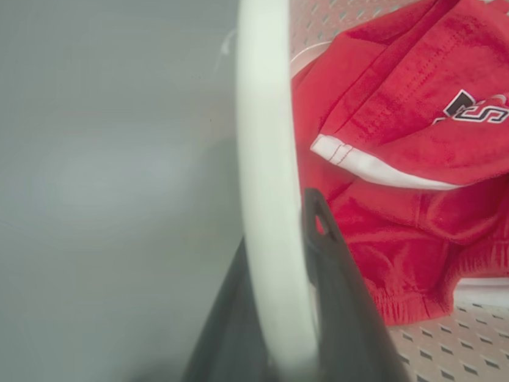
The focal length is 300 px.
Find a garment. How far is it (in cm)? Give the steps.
Position in the image: (475, 188)
Opposite edges: (490, 3), (490, 276)
Span in pixels = 276 − 3 = 273 px
Actual span ≈ 15.5 cm
Distance from the camera = focal length × actual span / span in pixels = 300 × 15.5 / 273 = 17.0 cm
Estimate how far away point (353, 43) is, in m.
0.205
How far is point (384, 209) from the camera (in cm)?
19.5
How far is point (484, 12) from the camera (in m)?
0.168
